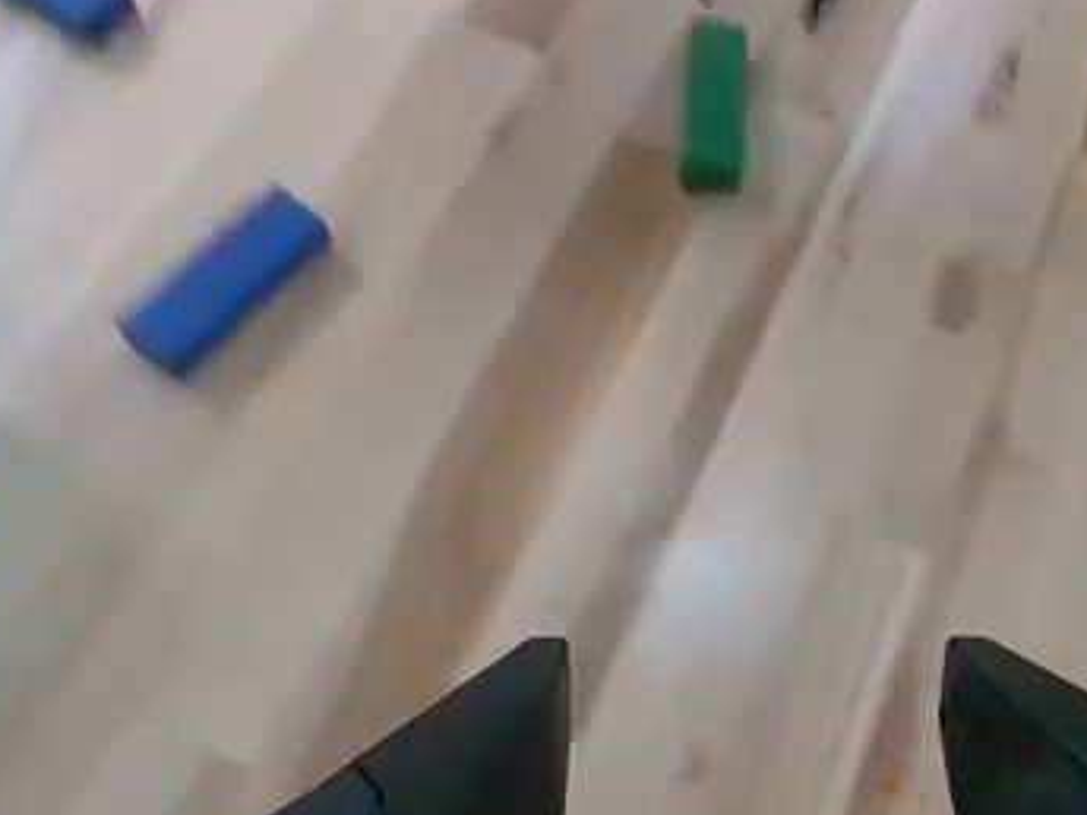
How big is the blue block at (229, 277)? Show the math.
True size ≈ 7.5 cm
Edges: (143, 352), (308, 210)
Apparent size = √((308 − 143)² + (352 − 210)²) = 218 px
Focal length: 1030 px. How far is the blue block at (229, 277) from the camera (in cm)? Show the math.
Depth = focal length × true size ÷ apparent size = 1030 × 7.5 ÷ 218 = 35.4 cm
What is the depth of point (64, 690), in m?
0.309
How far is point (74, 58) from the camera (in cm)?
38.6
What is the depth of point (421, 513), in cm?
34.6
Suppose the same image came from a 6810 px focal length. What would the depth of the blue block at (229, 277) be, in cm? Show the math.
Depth = focal length × true size ÷ apparent size = 6810 × 7.5 ÷ 218 = 234.3 cm
